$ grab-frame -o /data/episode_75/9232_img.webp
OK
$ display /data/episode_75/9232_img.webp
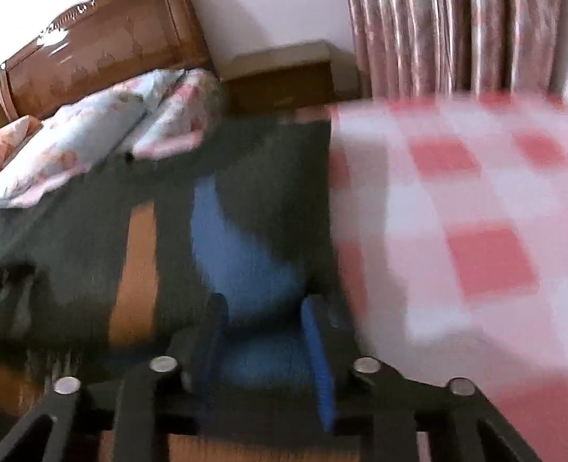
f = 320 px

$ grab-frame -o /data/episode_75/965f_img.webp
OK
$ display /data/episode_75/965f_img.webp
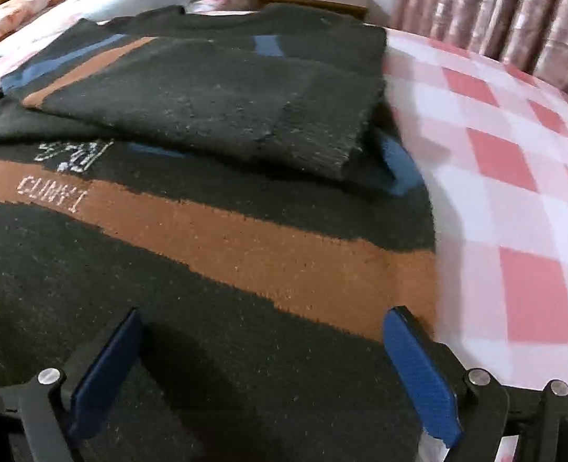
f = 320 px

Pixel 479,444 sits 47 mm from the camera.
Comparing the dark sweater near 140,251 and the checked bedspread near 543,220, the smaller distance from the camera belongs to the dark sweater.
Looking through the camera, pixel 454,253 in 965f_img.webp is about 145 mm away.
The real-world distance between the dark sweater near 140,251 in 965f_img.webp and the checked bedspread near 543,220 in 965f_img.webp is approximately 236 mm.
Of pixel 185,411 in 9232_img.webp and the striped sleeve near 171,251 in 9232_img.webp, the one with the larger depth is the striped sleeve near 171,251 in 9232_img.webp.
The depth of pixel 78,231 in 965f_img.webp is 135 mm.
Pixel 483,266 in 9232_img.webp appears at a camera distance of 170 mm.
